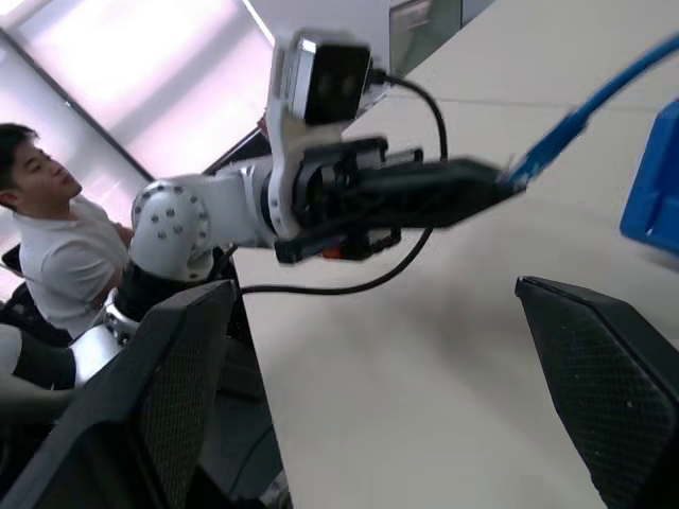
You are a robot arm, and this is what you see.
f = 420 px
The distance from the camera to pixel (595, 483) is 2.9in.
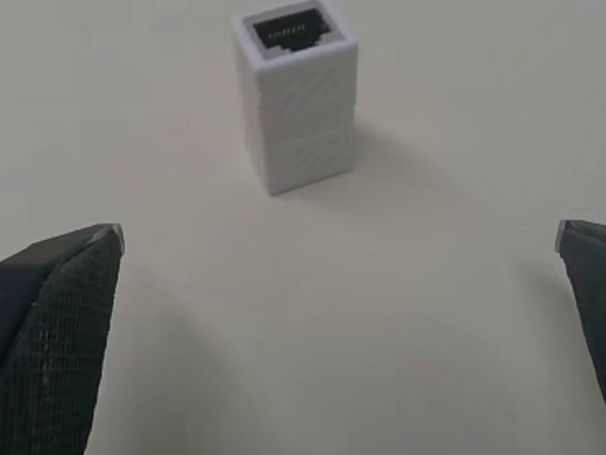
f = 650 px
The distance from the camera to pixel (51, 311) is 2.9in.
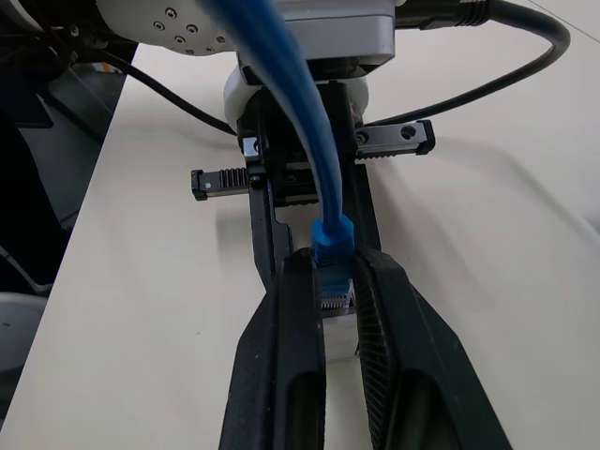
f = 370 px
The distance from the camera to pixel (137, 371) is 6.0in.
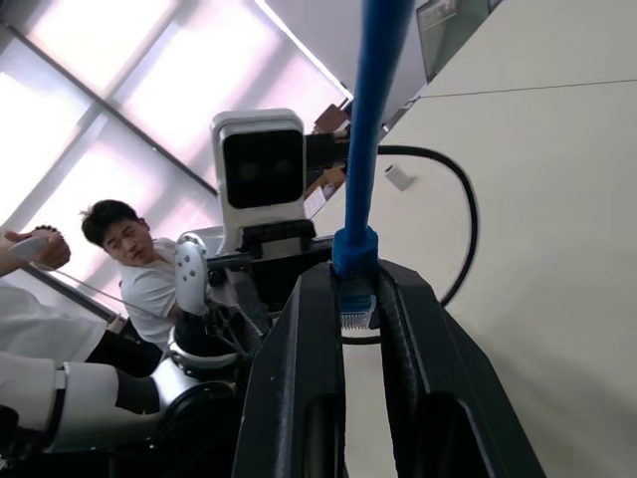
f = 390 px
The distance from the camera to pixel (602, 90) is 13.2in.
